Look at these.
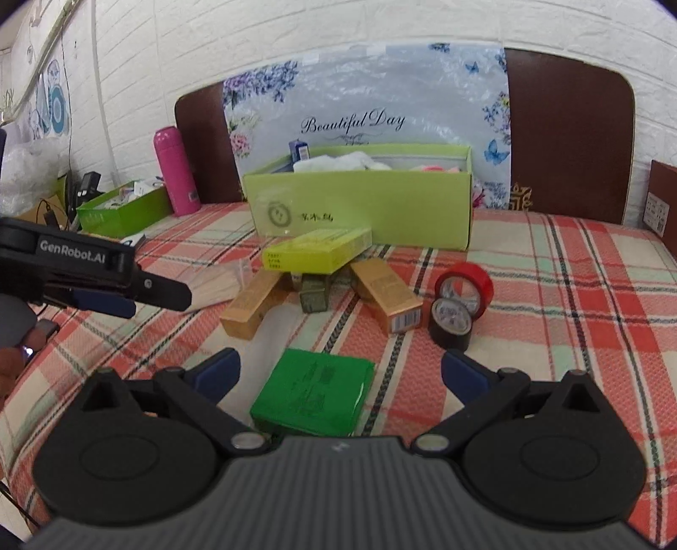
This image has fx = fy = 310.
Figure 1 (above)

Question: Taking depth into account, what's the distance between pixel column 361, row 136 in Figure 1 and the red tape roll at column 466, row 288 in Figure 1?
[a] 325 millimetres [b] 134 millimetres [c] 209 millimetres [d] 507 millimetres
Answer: [a] 325 millimetres

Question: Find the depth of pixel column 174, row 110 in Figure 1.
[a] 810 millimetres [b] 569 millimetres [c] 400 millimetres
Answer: [b] 569 millimetres

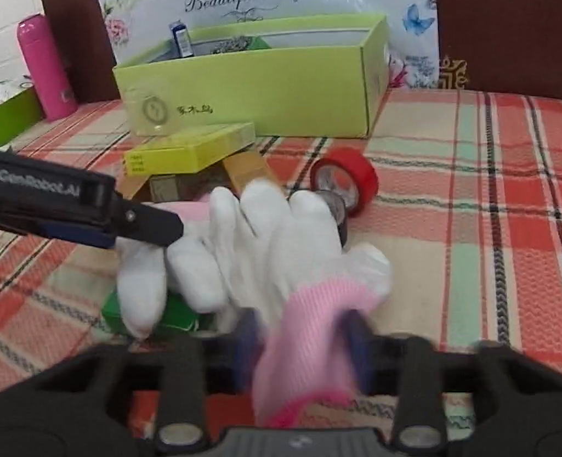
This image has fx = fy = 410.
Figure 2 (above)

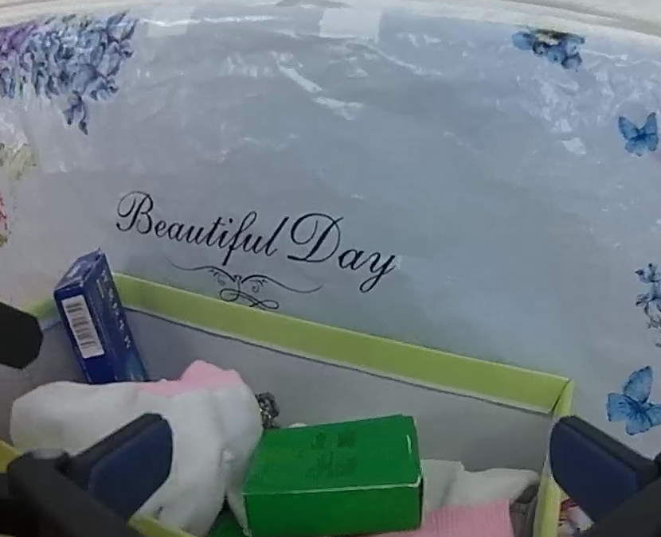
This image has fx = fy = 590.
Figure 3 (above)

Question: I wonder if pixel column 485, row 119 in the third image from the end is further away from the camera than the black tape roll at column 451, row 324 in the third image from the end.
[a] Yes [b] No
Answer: [a] Yes

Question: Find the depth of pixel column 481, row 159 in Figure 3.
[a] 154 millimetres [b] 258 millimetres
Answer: [b] 258 millimetres

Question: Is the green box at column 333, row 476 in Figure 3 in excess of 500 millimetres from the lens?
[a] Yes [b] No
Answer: [b] No

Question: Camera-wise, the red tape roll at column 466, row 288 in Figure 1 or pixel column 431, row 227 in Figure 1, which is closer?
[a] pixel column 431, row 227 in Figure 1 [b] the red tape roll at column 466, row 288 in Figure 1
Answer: [b] the red tape roll at column 466, row 288 in Figure 1

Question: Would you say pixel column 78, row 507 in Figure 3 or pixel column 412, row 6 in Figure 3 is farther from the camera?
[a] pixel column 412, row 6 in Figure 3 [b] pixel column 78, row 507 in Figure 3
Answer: [a] pixel column 412, row 6 in Figure 3

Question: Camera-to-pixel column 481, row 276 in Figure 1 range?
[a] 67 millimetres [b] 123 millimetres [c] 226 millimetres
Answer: [c] 226 millimetres

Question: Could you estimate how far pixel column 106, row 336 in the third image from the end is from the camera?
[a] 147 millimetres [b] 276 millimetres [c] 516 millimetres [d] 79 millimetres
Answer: [b] 276 millimetres

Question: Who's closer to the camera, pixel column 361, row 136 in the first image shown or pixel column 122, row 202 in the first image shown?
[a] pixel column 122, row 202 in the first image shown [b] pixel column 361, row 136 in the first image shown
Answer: [b] pixel column 361, row 136 in the first image shown

